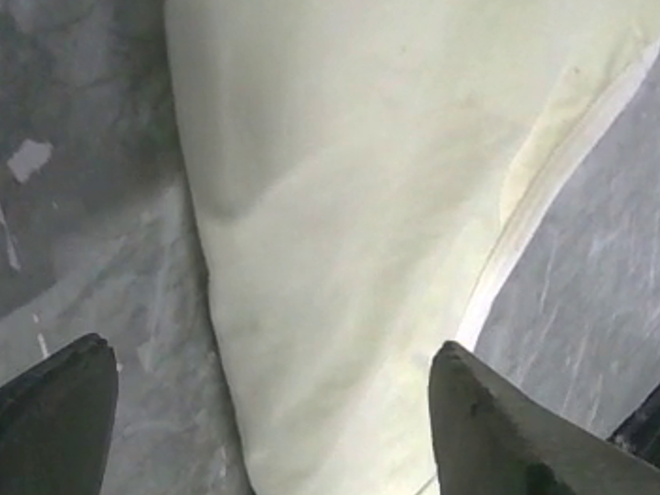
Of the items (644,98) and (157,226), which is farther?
(644,98)

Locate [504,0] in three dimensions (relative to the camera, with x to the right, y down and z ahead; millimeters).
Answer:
(46, -66, 218)

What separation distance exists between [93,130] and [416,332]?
0.115 metres

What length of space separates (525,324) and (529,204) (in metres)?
0.071

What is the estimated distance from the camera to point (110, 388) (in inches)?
5.57

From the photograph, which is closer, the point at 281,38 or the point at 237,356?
the point at 281,38

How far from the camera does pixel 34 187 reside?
0.154 meters

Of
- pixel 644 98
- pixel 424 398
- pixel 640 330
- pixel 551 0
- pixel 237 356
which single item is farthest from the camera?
pixel 640 330

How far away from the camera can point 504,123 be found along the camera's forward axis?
235 mm

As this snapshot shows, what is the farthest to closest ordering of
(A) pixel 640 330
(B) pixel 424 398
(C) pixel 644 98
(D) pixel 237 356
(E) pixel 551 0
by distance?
(A) pixel 640 330, (C) pixel 644 98, (B) pixel 424 398, (E) pixel 551 0, (D) pixel 237 356

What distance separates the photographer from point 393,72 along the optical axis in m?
0.196

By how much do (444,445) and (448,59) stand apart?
114mm

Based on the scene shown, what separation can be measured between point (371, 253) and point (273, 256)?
32 millimetres

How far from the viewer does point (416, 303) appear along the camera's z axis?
0.230m

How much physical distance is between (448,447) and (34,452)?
2.44 inches

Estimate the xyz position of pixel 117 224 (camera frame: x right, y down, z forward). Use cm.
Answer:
(-4.5, -0.5, 17.0)

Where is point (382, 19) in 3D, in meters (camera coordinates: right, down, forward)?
(0.012, -0.052, 0.188)

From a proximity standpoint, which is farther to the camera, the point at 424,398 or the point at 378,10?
the point at 424,398

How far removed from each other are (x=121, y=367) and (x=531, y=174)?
14.3cm

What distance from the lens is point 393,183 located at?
21.0cm

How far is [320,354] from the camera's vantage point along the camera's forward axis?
211mm

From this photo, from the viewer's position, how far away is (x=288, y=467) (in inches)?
8.59

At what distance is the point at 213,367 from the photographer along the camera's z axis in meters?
0.204
